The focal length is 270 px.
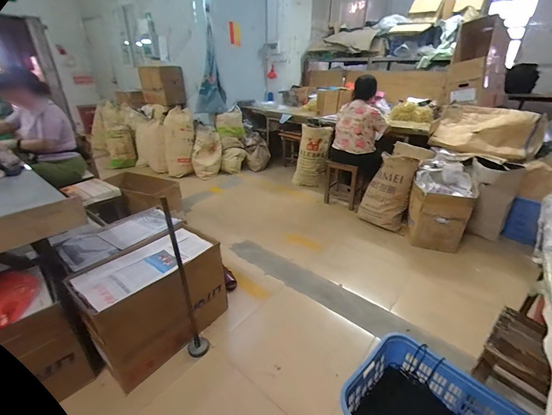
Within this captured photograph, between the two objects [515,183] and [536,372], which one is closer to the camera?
[536,372]

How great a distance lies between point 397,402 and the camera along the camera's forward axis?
991mm

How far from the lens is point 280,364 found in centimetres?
122.7

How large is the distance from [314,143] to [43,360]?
7.690 feet

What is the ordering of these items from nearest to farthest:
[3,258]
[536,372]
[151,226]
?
1. [536,372]
2. [3,258]
3. [151,226]

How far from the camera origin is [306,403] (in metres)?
1.106

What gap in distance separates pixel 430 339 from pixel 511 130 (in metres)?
1.698

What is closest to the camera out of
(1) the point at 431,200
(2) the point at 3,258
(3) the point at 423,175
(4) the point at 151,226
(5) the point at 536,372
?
(5) the point at 536,372

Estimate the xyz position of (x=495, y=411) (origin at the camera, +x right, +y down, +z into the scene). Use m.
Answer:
(0.729, 0.675, 0.906)

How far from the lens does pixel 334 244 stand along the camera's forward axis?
231.0cm

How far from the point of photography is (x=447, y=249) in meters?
1.891

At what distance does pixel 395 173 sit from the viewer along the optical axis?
203.9 centimetres

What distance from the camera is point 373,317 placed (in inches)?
58.15

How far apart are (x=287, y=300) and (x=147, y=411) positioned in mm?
794

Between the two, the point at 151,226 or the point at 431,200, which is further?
the point at 431,200

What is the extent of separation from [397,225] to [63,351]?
82.33 inches

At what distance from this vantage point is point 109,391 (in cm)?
111.8

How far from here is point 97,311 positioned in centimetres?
96.7

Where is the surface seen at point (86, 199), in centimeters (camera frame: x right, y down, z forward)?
(-117.0, -4.7, 168.3)

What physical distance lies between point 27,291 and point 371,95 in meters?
2.354

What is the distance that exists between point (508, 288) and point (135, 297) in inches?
74.76

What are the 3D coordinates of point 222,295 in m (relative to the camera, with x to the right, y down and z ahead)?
(-0.282, 0.467, 1.448)

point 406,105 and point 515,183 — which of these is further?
point 406,105
